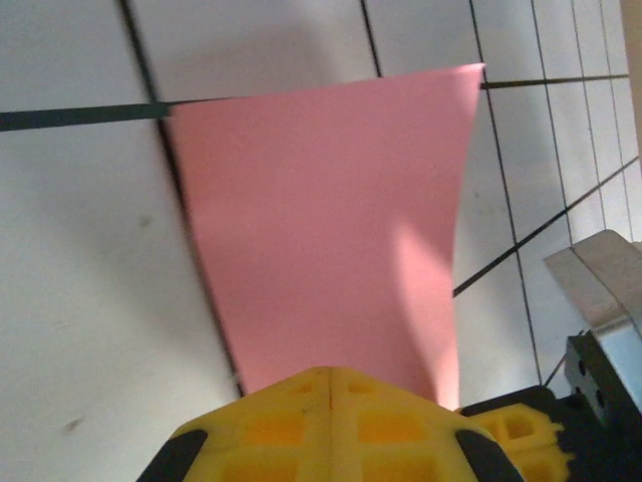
between the spot at [61, 315] and the spot at [285, 113] which is further from camera
the spot at [285, 113]

How much distance separates the camera from the spot at [301, 44]?
14.1 centimeters

Between the spot at [440, 67] and the spot at [575, 94], which is at greater depth?
the spot at [575, 94]

Tell me which of the spot at [503, 185] and the spot at [72, 203] sits nearer to the lens.
the spot at [72, 203]

From the spot at [503, 185], how far is the spot at [440, 67]?
8.3 centimeters

